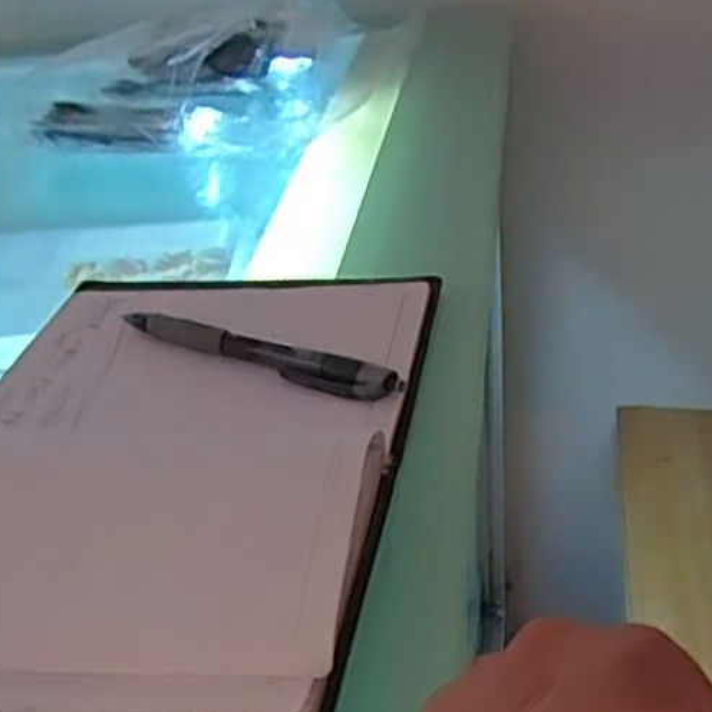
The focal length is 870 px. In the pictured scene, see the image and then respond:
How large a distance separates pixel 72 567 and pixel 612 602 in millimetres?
1223

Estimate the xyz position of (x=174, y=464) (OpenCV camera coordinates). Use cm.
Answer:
(-5.8, 3.6, 28.1)

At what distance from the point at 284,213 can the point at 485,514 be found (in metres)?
0.566

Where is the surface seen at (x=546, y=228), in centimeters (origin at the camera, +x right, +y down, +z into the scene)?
(22.7, -14.3, 106.7)

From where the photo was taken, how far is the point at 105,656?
0.747 ft

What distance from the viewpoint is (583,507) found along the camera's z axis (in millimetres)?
1292

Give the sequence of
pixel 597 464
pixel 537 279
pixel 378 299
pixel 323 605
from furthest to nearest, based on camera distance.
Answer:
pixel 597 464 → pixel 537 279 → pixel 378 299 → pixel 323 605

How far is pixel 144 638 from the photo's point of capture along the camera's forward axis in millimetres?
232

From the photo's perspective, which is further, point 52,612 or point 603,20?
point 603,20

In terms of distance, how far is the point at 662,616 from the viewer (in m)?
0.767

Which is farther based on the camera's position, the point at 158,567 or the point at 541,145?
the point at 541,145

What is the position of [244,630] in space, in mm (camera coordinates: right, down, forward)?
(-30, 75, 228)

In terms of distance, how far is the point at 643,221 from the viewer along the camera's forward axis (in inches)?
41.61

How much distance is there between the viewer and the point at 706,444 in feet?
3.204

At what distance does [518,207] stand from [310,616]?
2.944 feet

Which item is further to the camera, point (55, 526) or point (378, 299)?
point (378, 299)

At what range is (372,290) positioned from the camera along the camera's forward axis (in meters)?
0.398

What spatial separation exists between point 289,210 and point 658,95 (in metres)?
0.463

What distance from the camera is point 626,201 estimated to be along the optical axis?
1034 millimetres

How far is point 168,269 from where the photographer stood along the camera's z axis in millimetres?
897

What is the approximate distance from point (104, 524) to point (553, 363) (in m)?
1.019

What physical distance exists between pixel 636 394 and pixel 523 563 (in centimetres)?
29.8

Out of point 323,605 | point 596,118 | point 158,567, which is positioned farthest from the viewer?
point 596,118
